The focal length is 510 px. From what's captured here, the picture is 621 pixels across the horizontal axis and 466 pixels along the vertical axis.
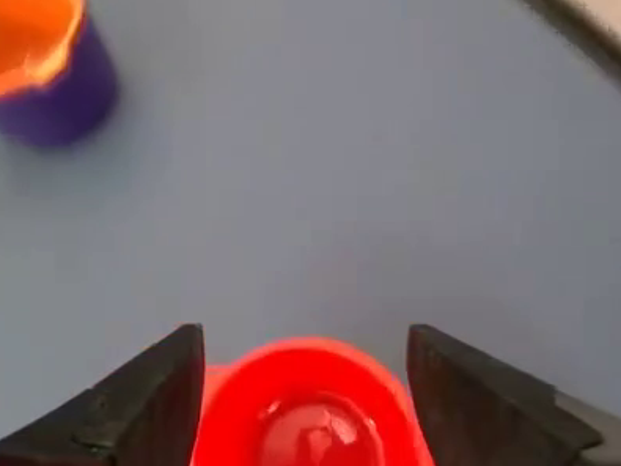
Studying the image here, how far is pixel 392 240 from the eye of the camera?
23.4 cm

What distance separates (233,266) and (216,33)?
0.481 feet

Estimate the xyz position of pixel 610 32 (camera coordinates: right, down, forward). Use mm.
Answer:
(148, -99, 271)

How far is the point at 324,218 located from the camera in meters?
0.24

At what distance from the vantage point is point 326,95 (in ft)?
0.89

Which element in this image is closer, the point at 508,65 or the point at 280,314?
the point at 280,314

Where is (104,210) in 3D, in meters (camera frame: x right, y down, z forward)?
(-0.105, -0.012, 0.251)

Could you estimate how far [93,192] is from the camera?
256 millimetres

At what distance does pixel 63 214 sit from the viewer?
0.25 meters

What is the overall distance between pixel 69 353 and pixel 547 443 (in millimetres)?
211

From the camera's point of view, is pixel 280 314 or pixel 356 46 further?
pixel 356 46

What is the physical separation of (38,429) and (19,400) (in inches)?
7.42

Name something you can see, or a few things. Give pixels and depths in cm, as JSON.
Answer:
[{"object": "red cup", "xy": [302, 451], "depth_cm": 19.3}, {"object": "orange cup", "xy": [5, 25], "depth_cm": 25.8}]

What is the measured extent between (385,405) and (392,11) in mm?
215

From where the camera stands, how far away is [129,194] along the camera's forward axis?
254mm

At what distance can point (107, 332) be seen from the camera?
8.80 inches

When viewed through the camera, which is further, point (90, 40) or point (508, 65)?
point (508, 65)

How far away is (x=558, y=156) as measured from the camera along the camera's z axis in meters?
0.25
